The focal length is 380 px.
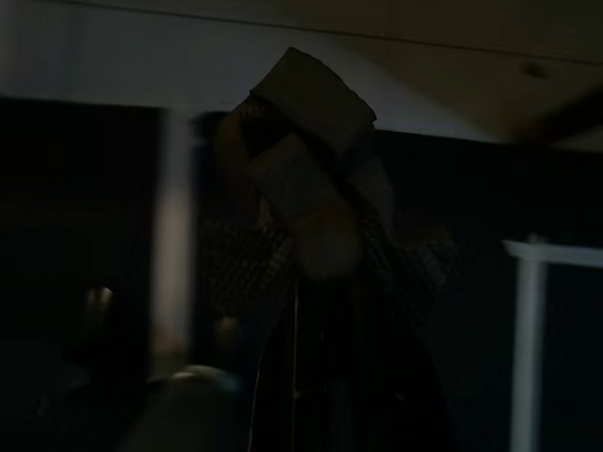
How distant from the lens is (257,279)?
0.300ft

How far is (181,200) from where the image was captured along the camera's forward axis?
66.7 centimetres

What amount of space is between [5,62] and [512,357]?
1.053m

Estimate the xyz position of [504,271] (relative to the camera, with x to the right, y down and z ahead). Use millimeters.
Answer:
(354, 91, 664)

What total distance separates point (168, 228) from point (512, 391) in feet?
2.158

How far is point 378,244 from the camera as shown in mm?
85

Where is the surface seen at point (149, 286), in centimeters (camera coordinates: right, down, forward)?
(-26.6, 11.6, 65.3)

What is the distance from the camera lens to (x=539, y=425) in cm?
64.6

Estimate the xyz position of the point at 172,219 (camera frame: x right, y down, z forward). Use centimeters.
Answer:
(-22.8, 0.0, 66.3)

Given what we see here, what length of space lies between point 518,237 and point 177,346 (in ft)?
2.052

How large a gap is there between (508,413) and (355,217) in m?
0.736

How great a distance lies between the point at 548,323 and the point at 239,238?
739 mm

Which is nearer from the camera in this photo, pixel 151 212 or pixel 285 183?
pixel 285 183

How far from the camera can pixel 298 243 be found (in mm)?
82

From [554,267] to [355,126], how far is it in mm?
724

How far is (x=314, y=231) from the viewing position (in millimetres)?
82

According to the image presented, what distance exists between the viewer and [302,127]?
0.091m

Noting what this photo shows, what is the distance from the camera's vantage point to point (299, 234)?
0.082 meters

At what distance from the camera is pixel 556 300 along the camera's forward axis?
661mm

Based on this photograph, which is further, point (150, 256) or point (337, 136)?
point (150, 256)

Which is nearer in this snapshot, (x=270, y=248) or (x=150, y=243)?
(x=270, y=248)
